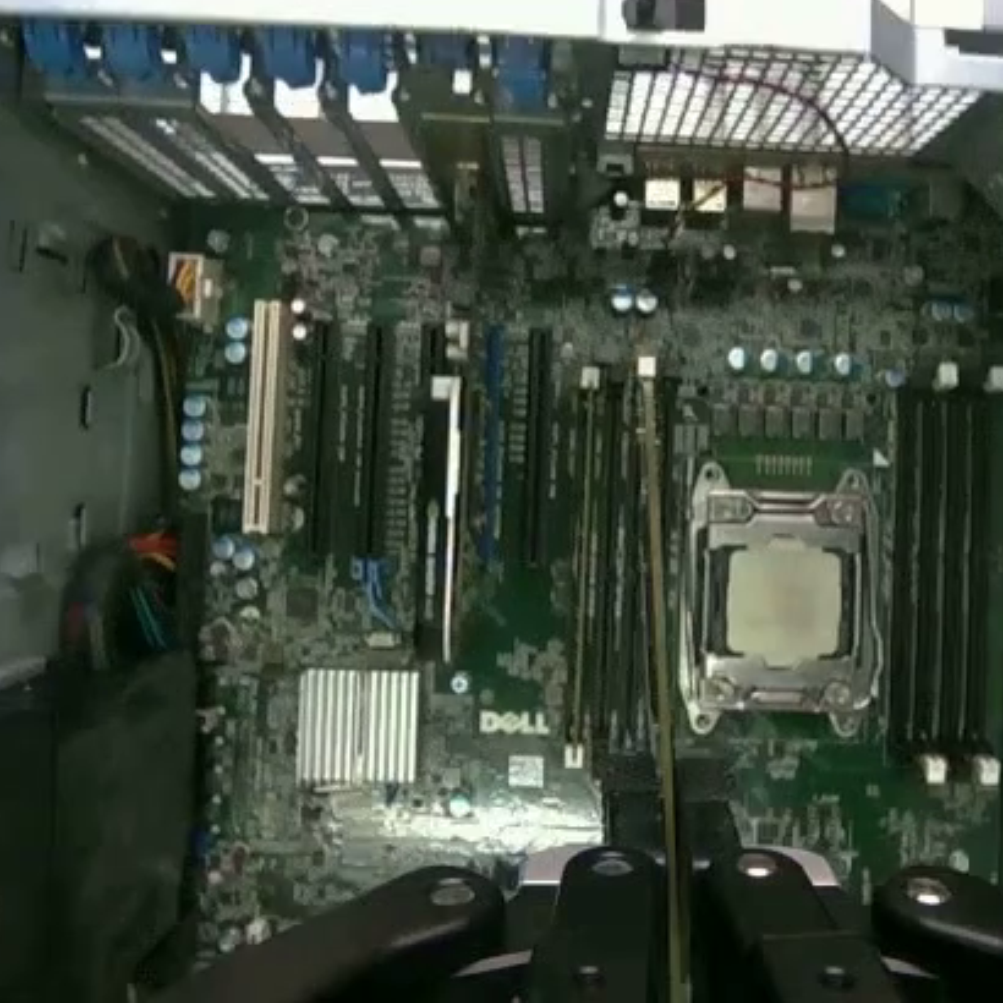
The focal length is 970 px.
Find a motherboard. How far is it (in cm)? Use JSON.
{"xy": [554, 466], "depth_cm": 37.3}
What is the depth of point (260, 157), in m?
0.314
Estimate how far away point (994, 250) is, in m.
0.386
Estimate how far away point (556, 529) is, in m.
0.373
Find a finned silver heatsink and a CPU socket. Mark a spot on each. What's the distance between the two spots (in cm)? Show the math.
Finned silver heatsink: at (353, 710), depth ≈ 35.9 cm
CPU socket: at (779, 588), depth ≈ 36.9 cm
Difference in the image plane ≈ 16.5 cm
Depth difference = 36.9 - 35.9 = 1.0 cm
Total distance = √(difference in the image plane² + depth difference²) = √(16.5² + 1.0²) = 16.5 cm
